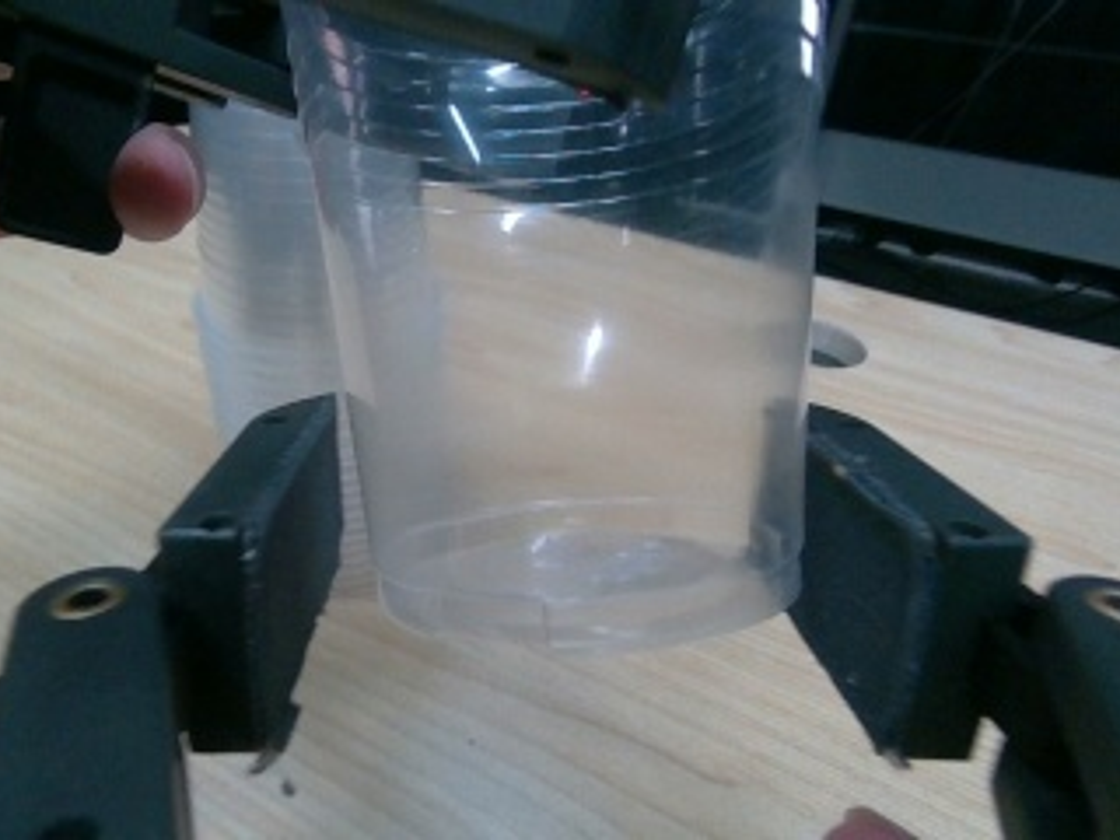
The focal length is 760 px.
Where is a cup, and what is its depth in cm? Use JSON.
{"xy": [565, 236], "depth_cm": 7.6}
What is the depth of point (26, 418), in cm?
31.7
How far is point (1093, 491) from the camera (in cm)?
30.5
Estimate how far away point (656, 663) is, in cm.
23.1
